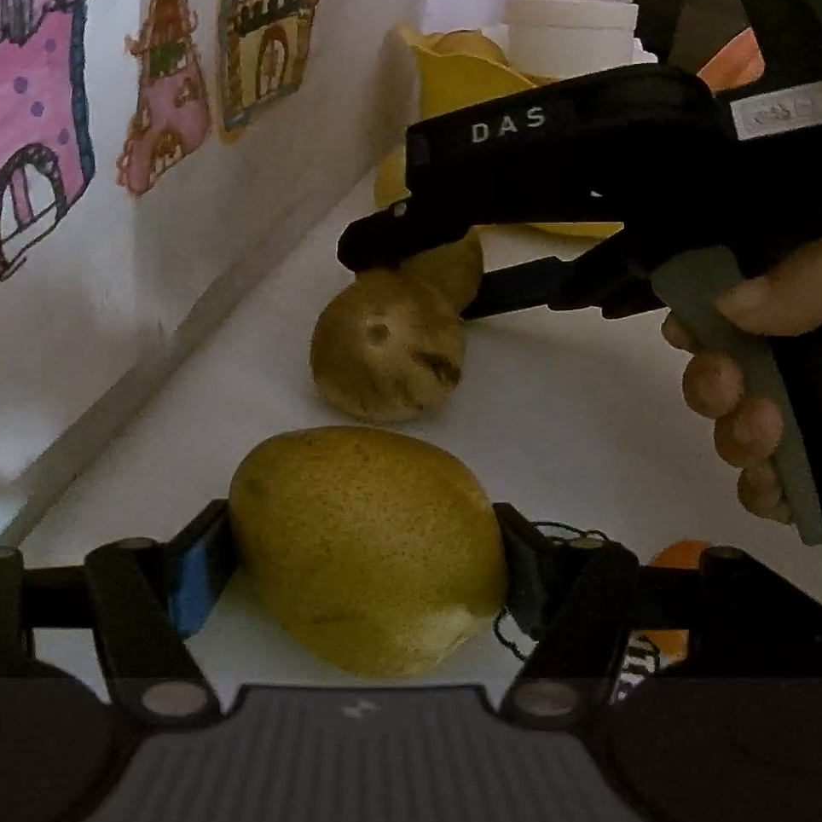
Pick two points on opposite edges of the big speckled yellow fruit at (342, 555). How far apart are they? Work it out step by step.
Real size ≈ 5.2 cm
Edge pixels: (248, 571), (498, 529)
Size in the image = √((498 - 248)² + (571 - 529)²) = 254 px
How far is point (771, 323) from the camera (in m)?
0.13
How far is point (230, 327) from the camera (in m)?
0.24
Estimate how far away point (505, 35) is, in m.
0.35
